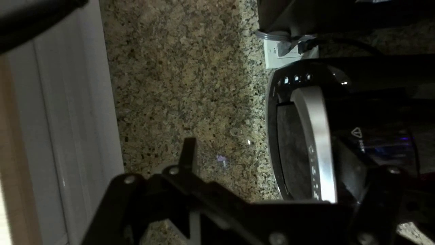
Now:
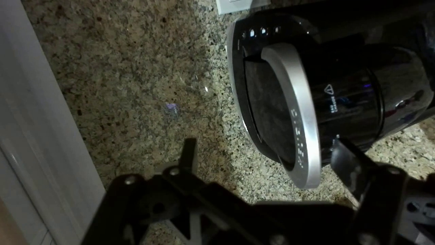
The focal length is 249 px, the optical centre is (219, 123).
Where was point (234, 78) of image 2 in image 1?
[267, 124]
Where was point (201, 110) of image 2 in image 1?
[237, 156]
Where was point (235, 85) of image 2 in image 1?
[268, 131]
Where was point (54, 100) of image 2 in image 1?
[108, 125]
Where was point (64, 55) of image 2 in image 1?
[126, 89]
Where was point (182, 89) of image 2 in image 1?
[221, 133]
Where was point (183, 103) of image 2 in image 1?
[220, 146]
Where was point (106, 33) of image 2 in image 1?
[164, 74]
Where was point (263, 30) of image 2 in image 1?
[297, 78]
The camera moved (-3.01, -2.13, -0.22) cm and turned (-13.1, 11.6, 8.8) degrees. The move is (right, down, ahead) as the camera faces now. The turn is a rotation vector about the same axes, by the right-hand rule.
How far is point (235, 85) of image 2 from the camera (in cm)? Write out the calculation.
Match in image 1: (268, 131)
Lens distortion: small
Corrected for the turn = (268, 131) rotated by (13.1, -11.6, -8.8) degrees = (214, 70)
Parallax in x = 214 - 235 = -21 px
Pixels from centre = 214 - 219 = -5 px
Depth = (focal length · move right - pixels from centre · move ahead) / parallax = (249 · (-3.01) - (-5) · (-0.22)) / (-21) = (-749.49 - 1.1) / (-21) = -750.59 / (-21) = 35.7 cm
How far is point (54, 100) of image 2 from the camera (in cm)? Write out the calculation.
Match in image 1: (108, 125)
Lens distortion: small
Corrected for the turn = (108, 125) rotated by (13.1, -11.6, -8.8) degrees = (35, 88)
Parallax in x = 35 - 54 = -19 px
Pixels from centre = 35 - 219 = -184 px
Depth = (focal length · move right - pixels from centre · move ahead) / parallax = (249 · (-3.01) - (-184) · (-0.22)) / (-19) = (-749.49 - 40.48) / (-19) = -789.97 / (-19) = 41.6 cm
